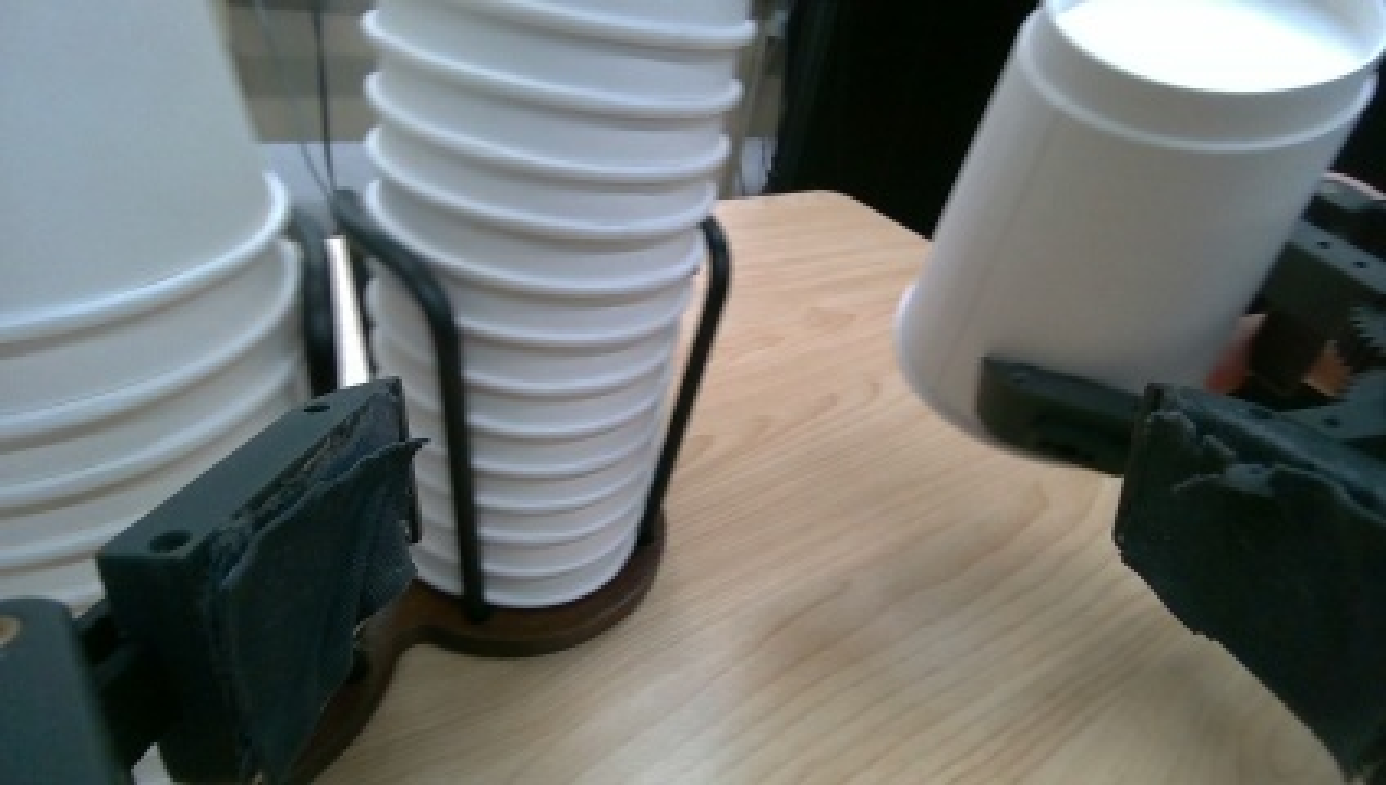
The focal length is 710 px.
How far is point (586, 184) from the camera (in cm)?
15.0
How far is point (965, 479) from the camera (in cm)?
34.0
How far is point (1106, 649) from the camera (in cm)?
26.8
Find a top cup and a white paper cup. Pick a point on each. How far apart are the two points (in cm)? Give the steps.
Top cup: at (132, 184), depth ≈ 10.4 cm
White paper cup: at (531, 40), depth ≈ 13.4 cm
Gap across the image ≈ 6.4 cm
Depth gap = 13.4 − 10.4 = 3.0 cm
Total distance = √(gap across the image² + depth gap²) = √(6.4² + 3.0²) = 7.1 cm
